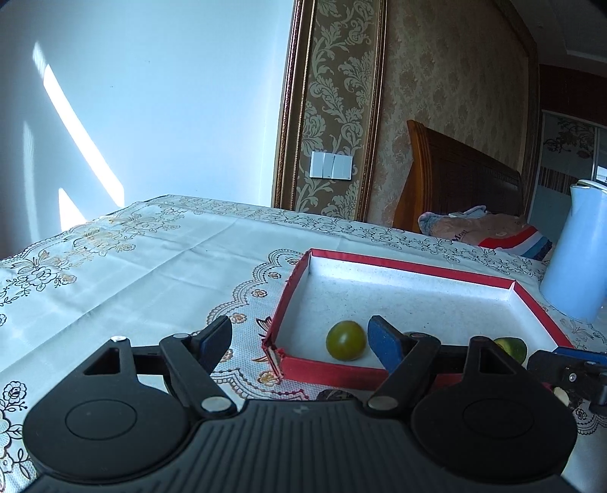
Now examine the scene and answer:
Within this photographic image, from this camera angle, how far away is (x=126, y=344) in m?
0.084

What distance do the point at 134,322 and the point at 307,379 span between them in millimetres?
171

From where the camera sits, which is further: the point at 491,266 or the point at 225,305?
the point at 491,266

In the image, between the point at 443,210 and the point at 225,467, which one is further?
the point at 443,210

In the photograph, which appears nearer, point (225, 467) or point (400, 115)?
point (225, 467)

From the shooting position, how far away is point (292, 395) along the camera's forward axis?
0.623 feet

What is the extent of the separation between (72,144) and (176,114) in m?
0.344

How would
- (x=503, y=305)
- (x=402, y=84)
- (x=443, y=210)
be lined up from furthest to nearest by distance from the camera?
(x=443, y=210) > (x=402, y=84) > (x=503, y=305)

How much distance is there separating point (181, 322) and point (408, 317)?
0.783 feet

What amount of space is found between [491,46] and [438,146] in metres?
1.249

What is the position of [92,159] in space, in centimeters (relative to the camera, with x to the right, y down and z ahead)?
(-61.8, -27.6, 64.6)

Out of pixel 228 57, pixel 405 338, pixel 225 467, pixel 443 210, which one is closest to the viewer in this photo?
pixel 225 467

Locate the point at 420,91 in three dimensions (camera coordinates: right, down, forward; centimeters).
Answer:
(58.0, -77.3, 111.8)

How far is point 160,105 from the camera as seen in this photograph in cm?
69.0

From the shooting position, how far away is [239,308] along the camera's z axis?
28.4cm

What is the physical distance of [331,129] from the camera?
36.11 inches

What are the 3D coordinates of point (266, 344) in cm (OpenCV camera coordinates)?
(-2.4, 6.6, 19.4)

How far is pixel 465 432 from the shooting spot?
44mm

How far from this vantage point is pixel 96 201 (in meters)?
0.700

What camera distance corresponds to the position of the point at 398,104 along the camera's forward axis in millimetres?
1081

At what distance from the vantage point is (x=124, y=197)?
2.444ft

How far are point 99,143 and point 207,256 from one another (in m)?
0.618

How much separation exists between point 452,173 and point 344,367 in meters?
1.409
